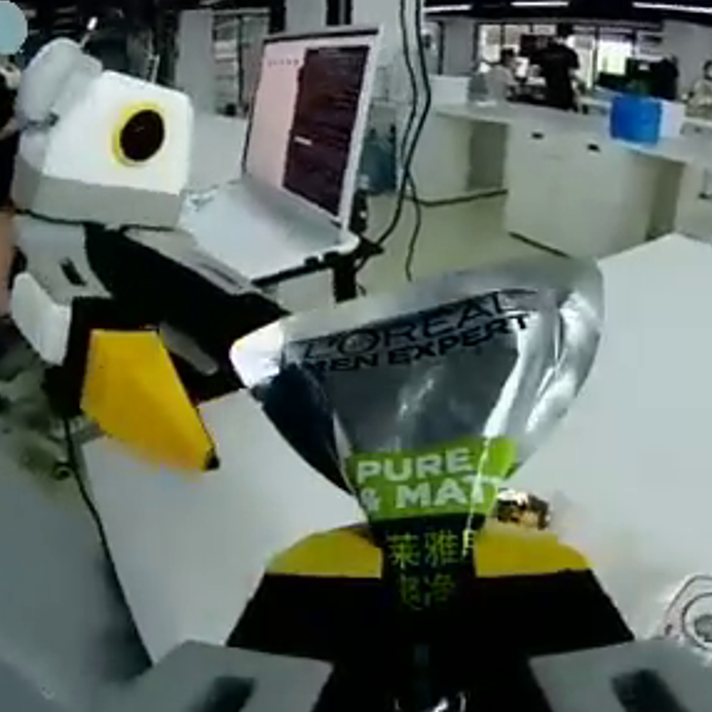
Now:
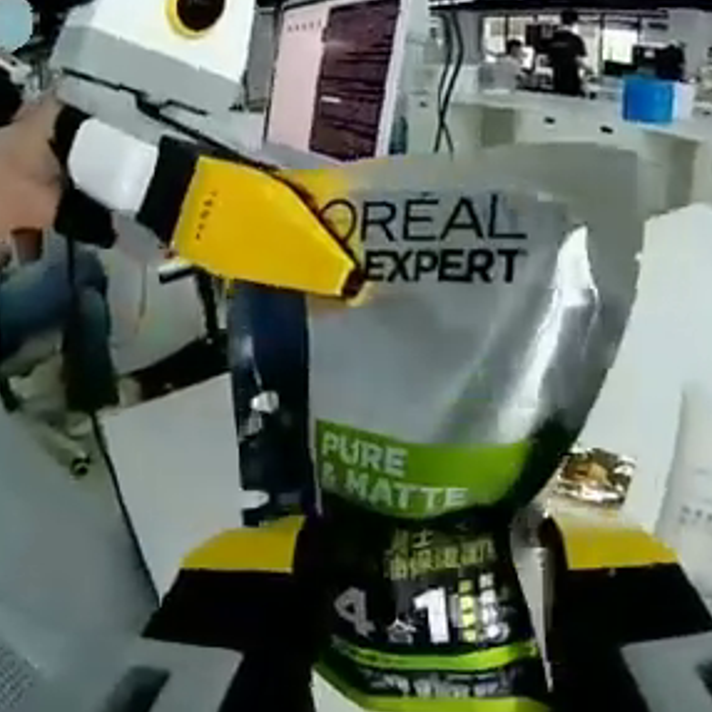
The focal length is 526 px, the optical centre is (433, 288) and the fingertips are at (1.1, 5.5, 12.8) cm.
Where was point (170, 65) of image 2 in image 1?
[116, 193]
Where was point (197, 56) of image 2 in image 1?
[142, 179]
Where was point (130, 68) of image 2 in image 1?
[78, 203]
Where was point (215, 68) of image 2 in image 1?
[158, 187]
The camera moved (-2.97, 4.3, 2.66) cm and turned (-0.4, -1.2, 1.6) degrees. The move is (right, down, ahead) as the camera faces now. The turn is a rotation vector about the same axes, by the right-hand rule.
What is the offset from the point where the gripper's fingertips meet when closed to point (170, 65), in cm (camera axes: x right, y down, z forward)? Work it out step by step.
Same point in image 1: (116, 193)
Lens distortion: too large to triangulate
Depth ~ 16.9 cm
Right of the camera ~ -10.0 cm
Down from the camera ~ -8.5 cm
Offset = (right, down, depth) - fingertips = (-10.0, -8.5, 16.9) - (1.1, 5.5, 12.8) = (-11.1, -14.0, 4.1) cm
Between the fingers? no
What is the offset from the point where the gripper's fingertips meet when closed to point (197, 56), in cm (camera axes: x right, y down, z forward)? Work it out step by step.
Same point in image 1: (142, 179)
Lens distortion: too large to triangulate
Depth ~ 17.6 cm
Right of the camera ~ -9.2 cm
Down from the camera ~ -9.1 cm
Offset = (right, down, depth) - fingertips = (-9.2, -9.1, 17.6) - (1.1, 5.5, 12.8) = (-10.3, -14.6, 4.8) cm
Between the fingers? no
